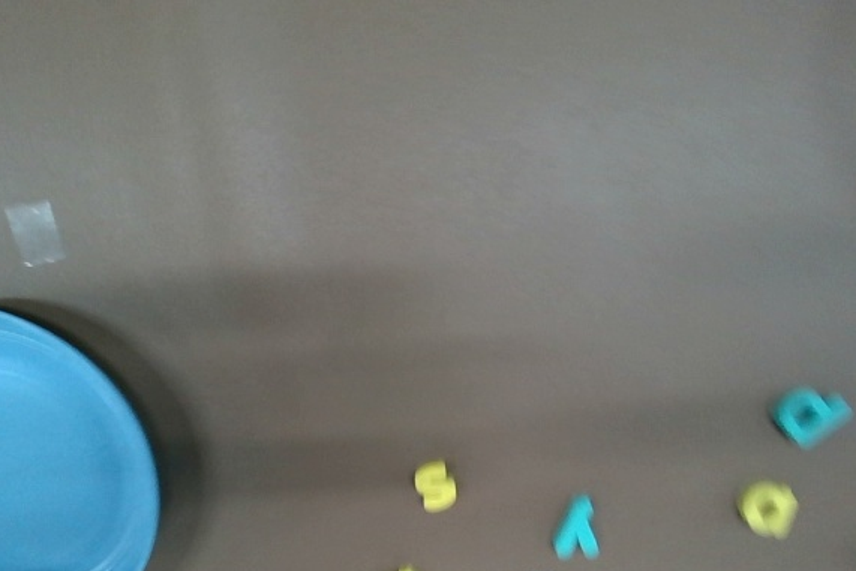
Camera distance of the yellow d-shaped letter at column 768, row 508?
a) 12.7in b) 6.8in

a

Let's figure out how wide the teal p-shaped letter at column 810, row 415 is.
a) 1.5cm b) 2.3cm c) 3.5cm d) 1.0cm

c

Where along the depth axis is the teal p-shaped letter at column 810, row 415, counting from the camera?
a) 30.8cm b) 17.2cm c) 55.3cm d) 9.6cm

a

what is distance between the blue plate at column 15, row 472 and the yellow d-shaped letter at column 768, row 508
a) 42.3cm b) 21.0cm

a

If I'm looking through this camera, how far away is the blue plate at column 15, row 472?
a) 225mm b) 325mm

b

